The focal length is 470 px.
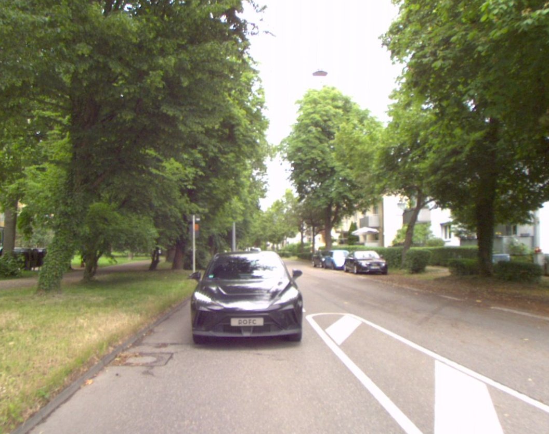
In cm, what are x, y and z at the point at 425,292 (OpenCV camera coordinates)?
(513, 267, 1693)

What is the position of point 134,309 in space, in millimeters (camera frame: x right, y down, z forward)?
(-3395, 2208, 10908)

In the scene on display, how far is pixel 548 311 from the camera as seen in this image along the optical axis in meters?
12.1

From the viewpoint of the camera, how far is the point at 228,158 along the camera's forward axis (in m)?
22.4

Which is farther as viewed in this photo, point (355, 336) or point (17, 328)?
point (355, 336)

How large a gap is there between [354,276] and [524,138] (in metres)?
14.1

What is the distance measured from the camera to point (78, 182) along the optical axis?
10.9 meters

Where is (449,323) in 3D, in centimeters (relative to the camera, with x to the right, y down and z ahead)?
(363, 228, 1024)

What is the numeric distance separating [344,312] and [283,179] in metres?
34.8

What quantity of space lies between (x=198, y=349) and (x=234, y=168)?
1614cm

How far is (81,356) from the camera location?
20.6 feet

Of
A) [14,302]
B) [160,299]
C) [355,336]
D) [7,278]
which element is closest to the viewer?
[355,336]

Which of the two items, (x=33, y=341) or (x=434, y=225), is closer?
(x=33, y=341)

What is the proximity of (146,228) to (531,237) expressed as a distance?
22.6m

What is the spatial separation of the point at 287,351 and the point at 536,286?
12.9 metres

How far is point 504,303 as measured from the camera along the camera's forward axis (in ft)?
45.3

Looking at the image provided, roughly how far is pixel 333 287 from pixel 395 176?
5.05 meters

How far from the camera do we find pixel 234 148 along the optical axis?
2353 cm

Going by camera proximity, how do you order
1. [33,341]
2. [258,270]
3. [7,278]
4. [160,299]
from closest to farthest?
1. [33,341]
2. [258,270]
3. [160,299]
4. [7,278]

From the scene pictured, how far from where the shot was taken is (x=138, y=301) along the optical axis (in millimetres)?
12467

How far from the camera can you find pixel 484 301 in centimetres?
1436

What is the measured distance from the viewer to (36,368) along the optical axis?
5.40 m

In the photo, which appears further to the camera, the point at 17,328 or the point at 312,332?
the point at 312,332
